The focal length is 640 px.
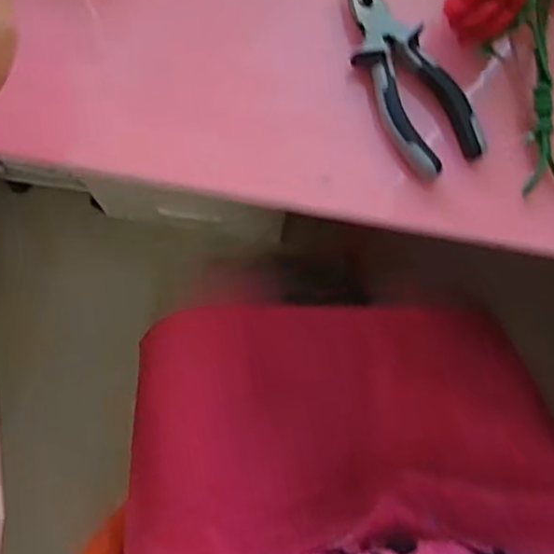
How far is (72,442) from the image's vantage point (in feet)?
3.830

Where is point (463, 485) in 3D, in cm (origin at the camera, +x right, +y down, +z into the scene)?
(15.7, 16.9, 58.7)

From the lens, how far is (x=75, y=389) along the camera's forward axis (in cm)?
117.7

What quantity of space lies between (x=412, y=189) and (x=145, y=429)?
34.5 cm

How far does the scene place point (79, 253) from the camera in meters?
1.168

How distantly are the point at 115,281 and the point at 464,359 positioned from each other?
29.02 inches

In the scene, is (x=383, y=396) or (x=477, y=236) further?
(x=383, y=396)

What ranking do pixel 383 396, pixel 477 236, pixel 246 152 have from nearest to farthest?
pixel 477 236
pixel 246 152
pixel 383 396

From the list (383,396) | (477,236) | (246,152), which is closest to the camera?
(477,236)

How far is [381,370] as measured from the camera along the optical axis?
2.120 ft

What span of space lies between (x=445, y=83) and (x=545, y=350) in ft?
1.344

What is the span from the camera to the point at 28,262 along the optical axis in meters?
1.142

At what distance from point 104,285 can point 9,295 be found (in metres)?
0.161

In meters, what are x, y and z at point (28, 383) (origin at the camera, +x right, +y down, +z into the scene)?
(-0.432, 0.175, 1.155)

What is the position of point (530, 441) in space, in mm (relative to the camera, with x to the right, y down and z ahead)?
(220, 137, 600)

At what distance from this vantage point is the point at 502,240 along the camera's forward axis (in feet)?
1.373

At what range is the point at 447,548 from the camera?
20.08 inches

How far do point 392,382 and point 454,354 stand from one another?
0.212 ft

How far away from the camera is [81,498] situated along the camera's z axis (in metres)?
1.159

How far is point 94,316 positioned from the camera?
3.894 ft

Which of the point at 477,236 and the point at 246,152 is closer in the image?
the point at 477,236

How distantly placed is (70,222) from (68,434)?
1.197 ft
